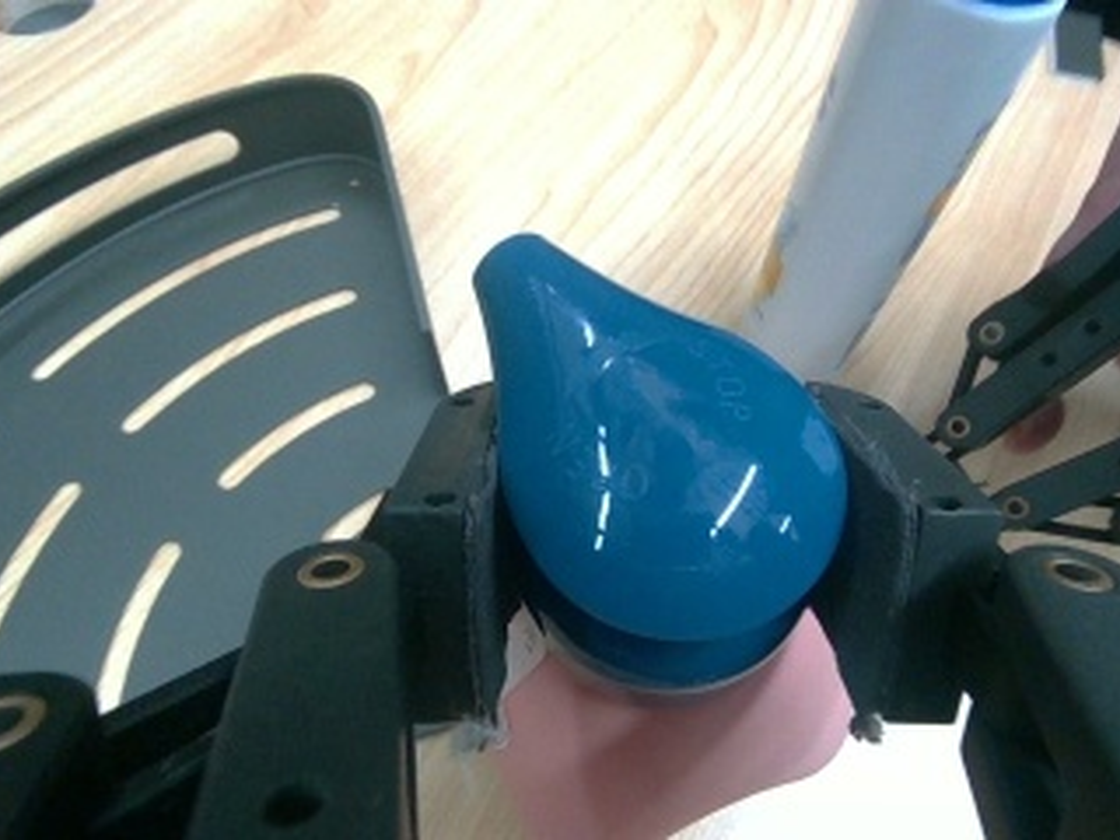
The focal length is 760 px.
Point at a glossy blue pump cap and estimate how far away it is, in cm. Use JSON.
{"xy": [673, 467], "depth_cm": 8.1}
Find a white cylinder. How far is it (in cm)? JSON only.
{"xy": [936, 54], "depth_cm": 14.0}
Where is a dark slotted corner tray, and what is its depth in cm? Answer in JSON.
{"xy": [89, 505], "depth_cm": 23.2}
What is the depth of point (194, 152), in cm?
29.5
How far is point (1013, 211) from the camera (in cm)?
30.1
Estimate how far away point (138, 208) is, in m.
0.28
